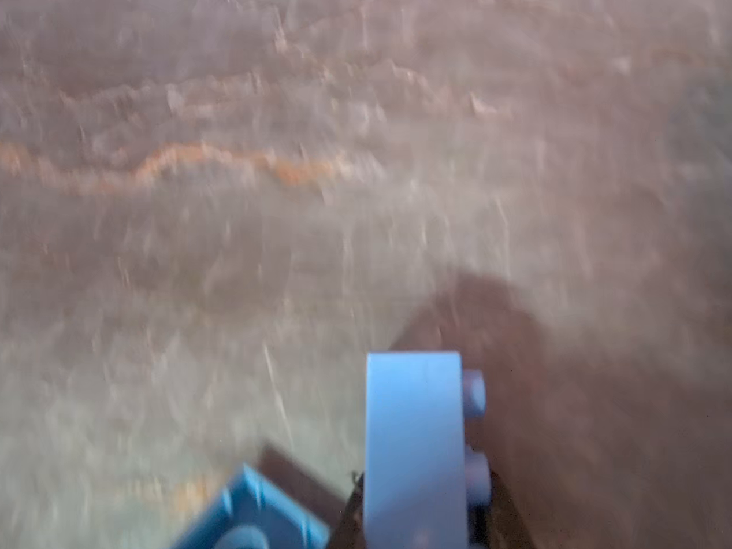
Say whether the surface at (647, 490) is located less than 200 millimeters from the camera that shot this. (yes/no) yes
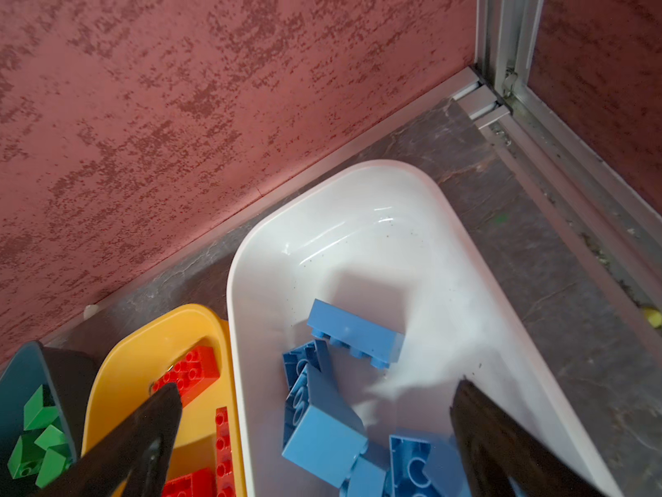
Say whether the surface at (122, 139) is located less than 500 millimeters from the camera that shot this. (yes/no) yes
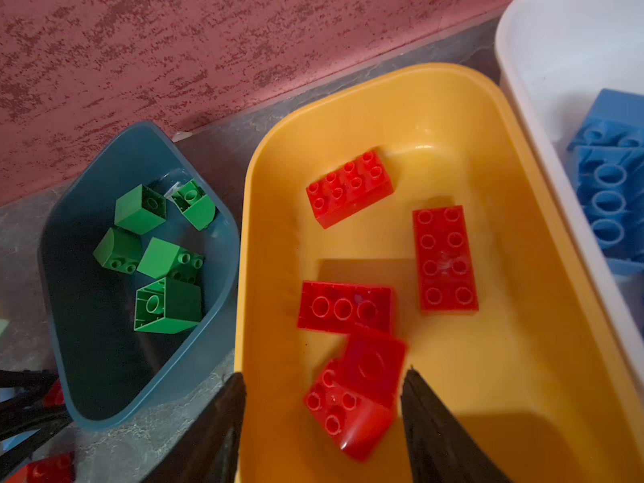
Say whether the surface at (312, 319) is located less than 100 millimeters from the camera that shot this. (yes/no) no
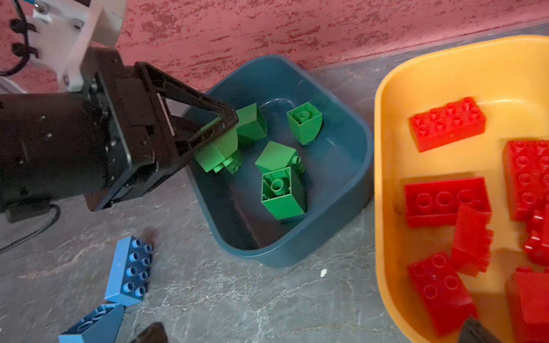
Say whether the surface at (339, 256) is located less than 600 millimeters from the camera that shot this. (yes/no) yes
